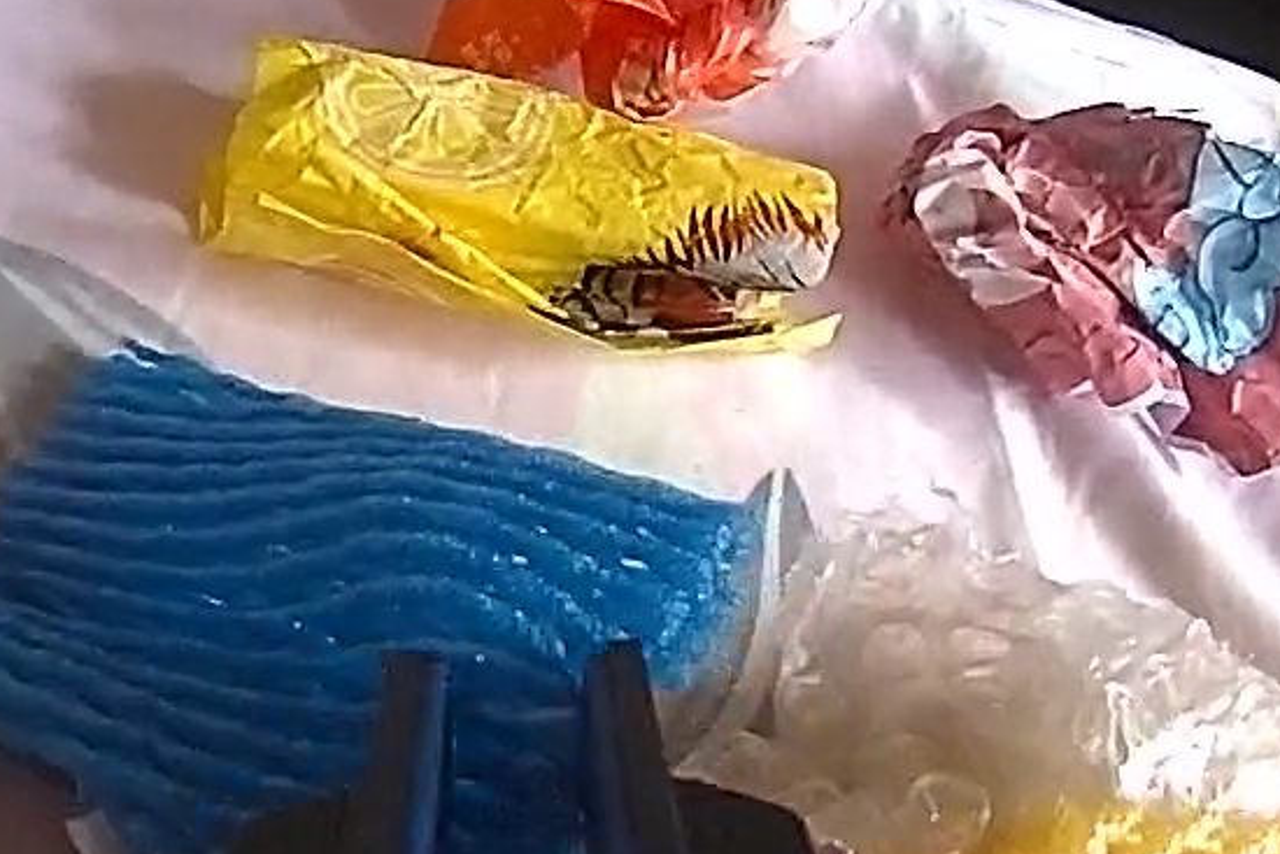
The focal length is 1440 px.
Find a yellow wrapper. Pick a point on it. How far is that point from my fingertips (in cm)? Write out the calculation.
Where the fingertips would meet: at (516, 708), depth ~ 13.1 cm
Yellow wrapper: at (420, 178), depth ~ 20.0 cm
Ahead = object depth - fingertip depth = 20.0 - 13.1 = 6.9 cm
Right of the fingertips ~ -1.4 cm
Down from the fingertips ~ -5.7 cm
Distance = sqrt(ahead**2 + right**2 + down**2) = sqrt(6.9**2 + (-1.4)**2 + (-5.7)**2) = 9.1 cm
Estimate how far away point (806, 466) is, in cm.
21.8
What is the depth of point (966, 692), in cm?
15.8
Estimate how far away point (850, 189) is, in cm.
25.9
